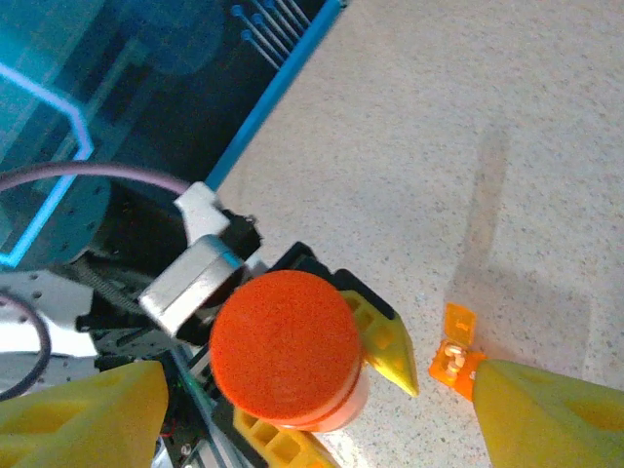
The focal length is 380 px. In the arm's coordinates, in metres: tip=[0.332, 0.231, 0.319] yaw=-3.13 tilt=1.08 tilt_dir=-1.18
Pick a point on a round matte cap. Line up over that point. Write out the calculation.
Round matte cap: pixel (283, 359)
Where the gripper would land: (527, 425)
Offset right in the image ≈ -0.023 m
Offset up in the image ≈ 0.009 m
Image right, in the arm's axes = (cos(yaw), sin(yaw)) = (cos(-3.13), sin(-3.13)) = (-1.000, -0.012)
Image up, in the arm's axes = (-sin(yaw), cos(yaw)) = (0.012, -1.000)
Move = offset right × image right + offset up × image up = -0.023 × (-1.000, -0.012) + 0.009 × (0.012, -1.000) = (0.023, -0.009) m
Target = tip + move = (0.332, 0.231) + (0.023, -0.009) = (0.355, 0.222) m
Distance to move = √(0.023² + (-0.009)²) = 0.025 m
Lined up already (within 0.02 m)? 0.025 ≥ 0.02, so no
